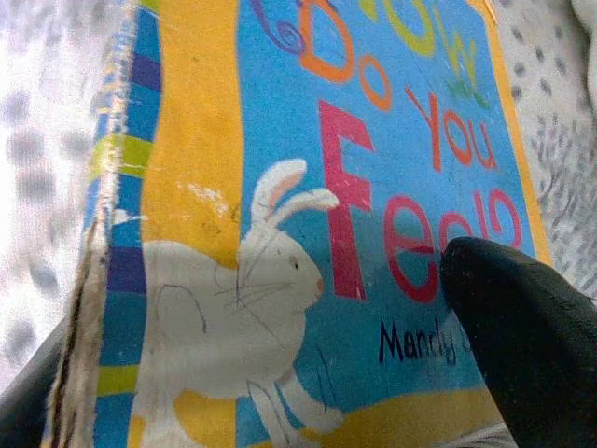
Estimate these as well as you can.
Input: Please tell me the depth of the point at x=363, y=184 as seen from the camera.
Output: Approx. 9.7 centimetres
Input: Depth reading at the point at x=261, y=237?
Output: Approx. 7.6 centimetres
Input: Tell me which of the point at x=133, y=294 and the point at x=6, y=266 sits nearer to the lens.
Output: The point at x=133, y=294
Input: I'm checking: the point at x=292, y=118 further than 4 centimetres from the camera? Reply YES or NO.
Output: YES
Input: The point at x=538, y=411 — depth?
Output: Approx. 6.5 centimetres
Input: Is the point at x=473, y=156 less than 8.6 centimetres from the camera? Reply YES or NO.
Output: NO
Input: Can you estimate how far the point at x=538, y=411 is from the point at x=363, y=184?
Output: Approx. 5.8 centimetres
